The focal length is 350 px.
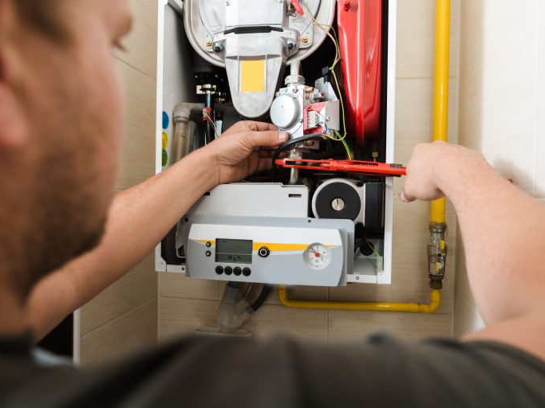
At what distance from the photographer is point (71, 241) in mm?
330

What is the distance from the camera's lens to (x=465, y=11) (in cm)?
117

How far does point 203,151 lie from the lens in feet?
2.99

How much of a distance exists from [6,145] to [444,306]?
1.34 metres

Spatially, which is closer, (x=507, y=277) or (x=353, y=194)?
(x=507, y=277)

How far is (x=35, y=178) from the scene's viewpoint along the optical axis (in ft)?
0.92

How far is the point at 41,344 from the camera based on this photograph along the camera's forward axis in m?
0.96

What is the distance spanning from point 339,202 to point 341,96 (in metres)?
0.30

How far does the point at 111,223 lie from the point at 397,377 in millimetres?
736

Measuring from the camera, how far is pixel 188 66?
110 centimetres

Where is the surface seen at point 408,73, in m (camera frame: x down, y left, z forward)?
(-0.47, -0.49, 1.25)

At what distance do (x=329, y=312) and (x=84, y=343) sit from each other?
837mm

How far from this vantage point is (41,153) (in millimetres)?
285

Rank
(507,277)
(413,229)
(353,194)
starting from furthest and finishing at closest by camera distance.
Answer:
(413,229)
(353,194)
(507,277)

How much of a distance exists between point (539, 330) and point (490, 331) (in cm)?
4

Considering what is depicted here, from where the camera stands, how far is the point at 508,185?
0.56 meters

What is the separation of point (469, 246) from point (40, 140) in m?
0.56

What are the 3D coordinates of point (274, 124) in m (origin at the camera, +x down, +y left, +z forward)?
(-0.22, -0.01, 0.95)

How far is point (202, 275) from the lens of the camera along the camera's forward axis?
0.90 meters

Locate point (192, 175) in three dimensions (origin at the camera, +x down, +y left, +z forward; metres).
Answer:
(-0.07, 0.20, 0.88)

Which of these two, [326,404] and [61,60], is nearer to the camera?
[326,404]

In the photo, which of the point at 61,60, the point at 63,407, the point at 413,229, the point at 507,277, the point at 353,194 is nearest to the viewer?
the point at 63,407

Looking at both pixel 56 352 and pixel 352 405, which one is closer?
pixel 352 405
